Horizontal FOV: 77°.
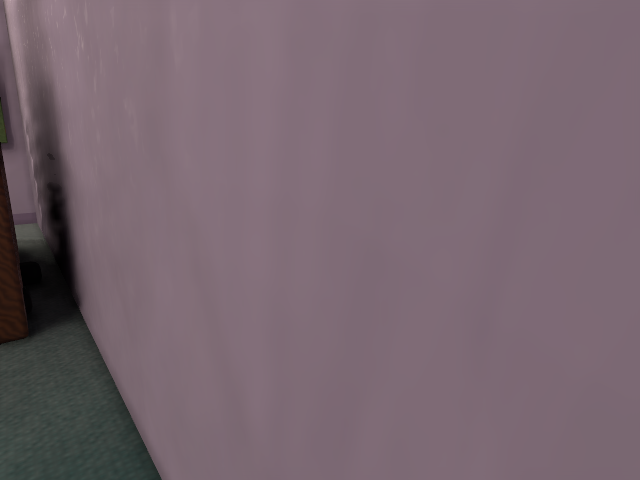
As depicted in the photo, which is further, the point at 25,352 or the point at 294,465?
the point at 25,352

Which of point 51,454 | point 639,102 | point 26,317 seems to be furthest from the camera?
point 26,317

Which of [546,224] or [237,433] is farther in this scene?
[237,433]

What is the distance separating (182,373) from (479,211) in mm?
438

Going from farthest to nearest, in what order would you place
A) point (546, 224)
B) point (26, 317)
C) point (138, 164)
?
point (26, 317), point (138, 164), point (546, 224)

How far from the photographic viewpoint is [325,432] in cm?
24.7

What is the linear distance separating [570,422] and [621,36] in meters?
0.115

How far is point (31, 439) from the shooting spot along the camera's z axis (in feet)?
2.497

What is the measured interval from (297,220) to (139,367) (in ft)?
1.917

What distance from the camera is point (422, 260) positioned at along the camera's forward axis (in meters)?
0.169

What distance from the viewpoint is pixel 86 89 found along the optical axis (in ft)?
2.427

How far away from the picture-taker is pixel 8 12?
2.599 metres

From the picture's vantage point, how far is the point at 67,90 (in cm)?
93.7

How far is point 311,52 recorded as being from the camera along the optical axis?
209 millimetres

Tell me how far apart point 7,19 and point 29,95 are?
1367 millimetres

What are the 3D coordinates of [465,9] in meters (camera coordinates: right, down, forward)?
(0.051, -0.080, 0.139)

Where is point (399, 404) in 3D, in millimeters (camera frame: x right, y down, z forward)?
(38, 79, 192)

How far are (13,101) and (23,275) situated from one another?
2.283 metres

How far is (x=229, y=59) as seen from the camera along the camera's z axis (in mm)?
282

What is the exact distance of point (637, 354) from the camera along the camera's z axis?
4.44 inches

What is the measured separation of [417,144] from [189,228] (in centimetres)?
28.7

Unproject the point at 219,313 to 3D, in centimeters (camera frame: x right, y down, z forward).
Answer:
(-9.0, 6.6, 36.1)

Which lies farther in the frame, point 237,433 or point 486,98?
point 237,433
